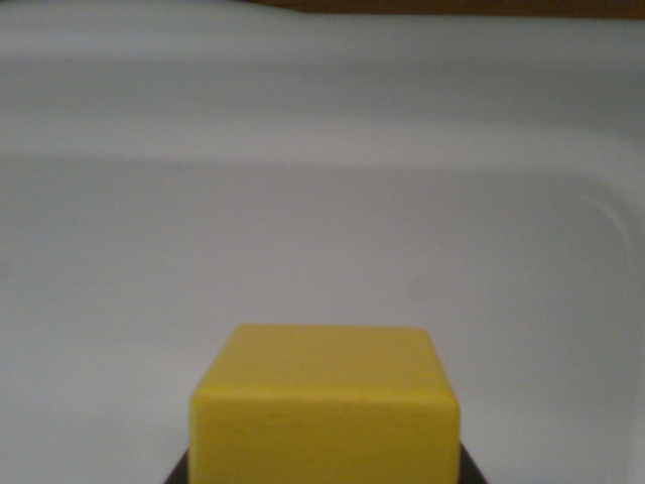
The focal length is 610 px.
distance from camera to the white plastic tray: 34.5 cm
